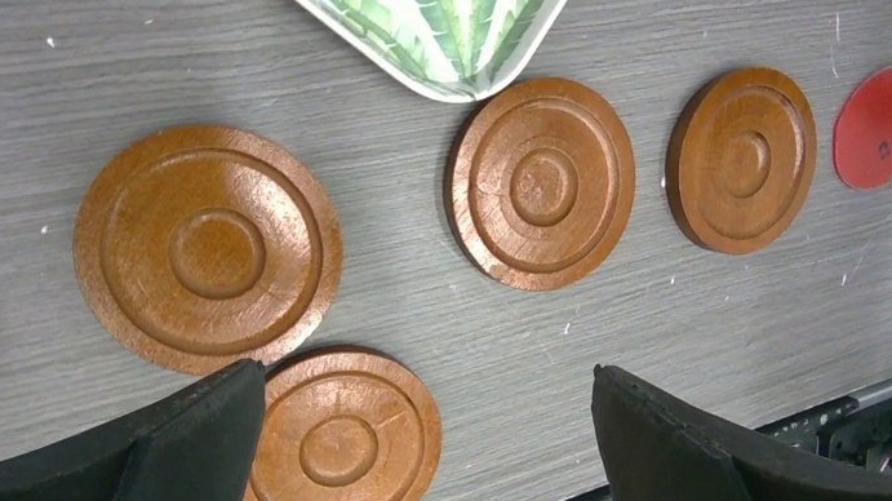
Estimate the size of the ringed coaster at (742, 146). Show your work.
Actual size ≈ 10.7 cm
Edge pixels: (740, 70), (740, 253)
Size in the image = 253 - 70 = 183 px
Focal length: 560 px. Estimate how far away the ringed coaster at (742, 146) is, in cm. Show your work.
Distance from the camera = focal length × actual size / size in the image = 560 × 10.7 / 183 = 32.7 cm
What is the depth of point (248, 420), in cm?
13.6
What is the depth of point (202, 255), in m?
0.24
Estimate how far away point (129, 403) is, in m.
0.25
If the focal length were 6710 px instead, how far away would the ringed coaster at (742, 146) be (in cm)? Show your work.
Distance from the camera = focal length × actual size / size in the image = 6710 × 10.7 / 183 = 392.3 cm
